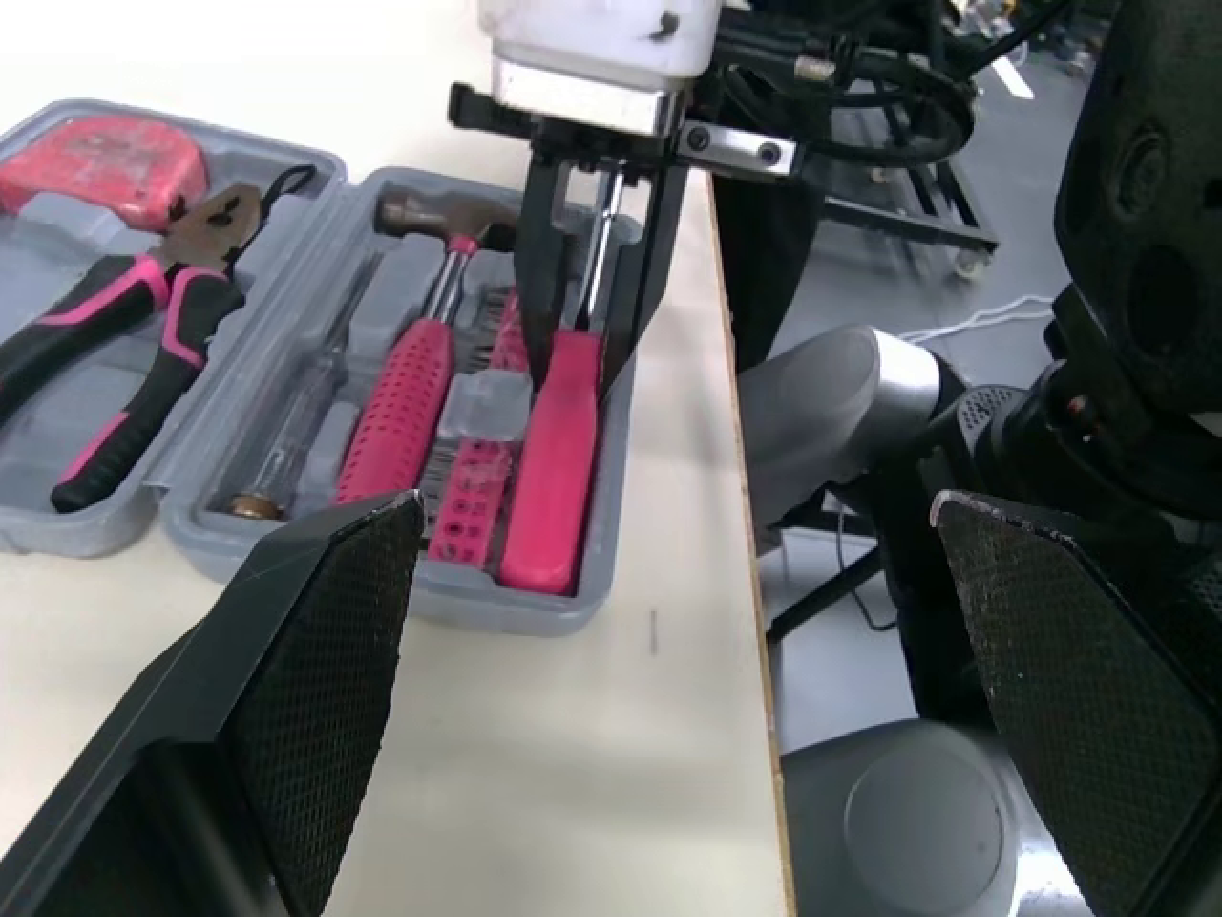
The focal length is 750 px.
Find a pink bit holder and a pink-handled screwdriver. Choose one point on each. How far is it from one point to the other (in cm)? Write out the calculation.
Pink bit holder: at (468, 505), depth ≈ 21.2 cm
Pink-handled screwdriver: at (556, 459), depth ≈ 22.4 cm
Offset across the image ≈ 2.7 cm
Depth offset = 22.4 − 21.2 = 1.2 cm
Distance = √(offset across the image² + depth offset²) = √(2.7² + 1.2²) = 3.0 cm
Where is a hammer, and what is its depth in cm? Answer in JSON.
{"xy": [411, 394], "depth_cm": 23.4}
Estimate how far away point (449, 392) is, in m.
0.242
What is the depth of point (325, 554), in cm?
7.2
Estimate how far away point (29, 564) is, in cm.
18.7
